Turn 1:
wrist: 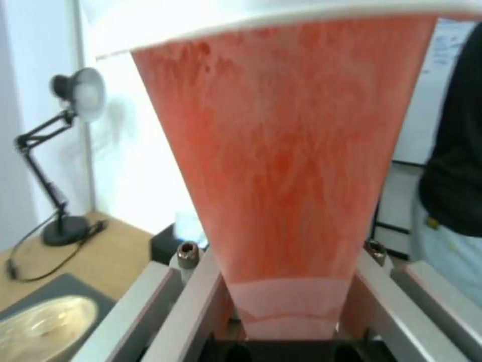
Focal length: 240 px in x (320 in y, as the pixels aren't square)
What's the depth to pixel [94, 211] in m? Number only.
1.053
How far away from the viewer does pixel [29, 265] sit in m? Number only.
0.722
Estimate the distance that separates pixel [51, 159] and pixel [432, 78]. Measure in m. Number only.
2.661
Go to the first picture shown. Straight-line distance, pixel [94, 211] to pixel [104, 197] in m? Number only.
0.078
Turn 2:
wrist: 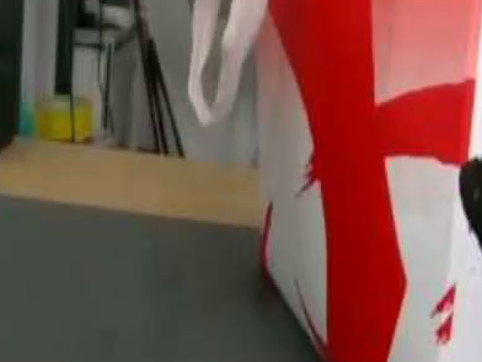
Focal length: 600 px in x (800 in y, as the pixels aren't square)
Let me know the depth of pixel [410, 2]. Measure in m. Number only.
0.295
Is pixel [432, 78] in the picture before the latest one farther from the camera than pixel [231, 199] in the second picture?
yes
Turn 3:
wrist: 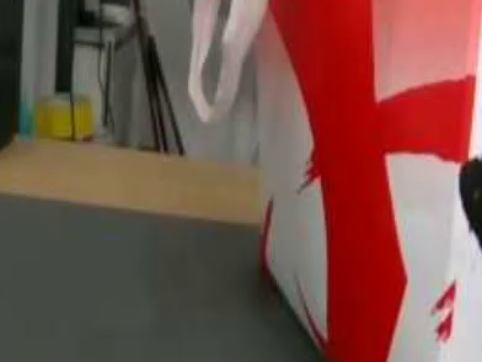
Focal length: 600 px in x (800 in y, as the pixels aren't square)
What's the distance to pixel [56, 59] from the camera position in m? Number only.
1.390
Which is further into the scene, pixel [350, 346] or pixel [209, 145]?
pixel [209, 145]
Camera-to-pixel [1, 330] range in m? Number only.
0.385
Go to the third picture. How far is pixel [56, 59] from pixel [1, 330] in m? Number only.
1.086
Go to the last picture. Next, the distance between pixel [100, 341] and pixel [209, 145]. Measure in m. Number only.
2.946
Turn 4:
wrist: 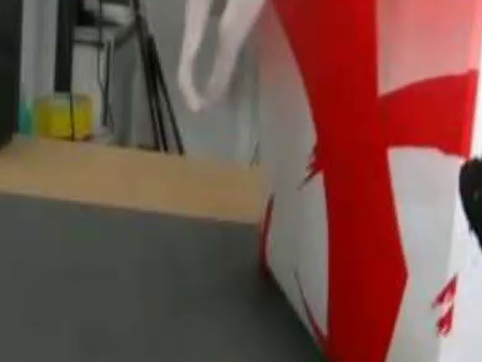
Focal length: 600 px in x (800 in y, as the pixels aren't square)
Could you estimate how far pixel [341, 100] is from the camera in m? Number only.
0.325
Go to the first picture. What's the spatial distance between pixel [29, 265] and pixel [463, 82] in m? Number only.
1.454
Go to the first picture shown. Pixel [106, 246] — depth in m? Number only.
0.845
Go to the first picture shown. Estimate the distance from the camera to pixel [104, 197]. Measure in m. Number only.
1.028
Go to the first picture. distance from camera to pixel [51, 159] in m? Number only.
0.930
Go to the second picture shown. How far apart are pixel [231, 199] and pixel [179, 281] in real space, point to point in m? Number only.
0.244
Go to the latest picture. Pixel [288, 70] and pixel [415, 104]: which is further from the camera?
pixel [288, 70]
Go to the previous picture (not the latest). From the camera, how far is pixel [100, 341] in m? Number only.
0.394
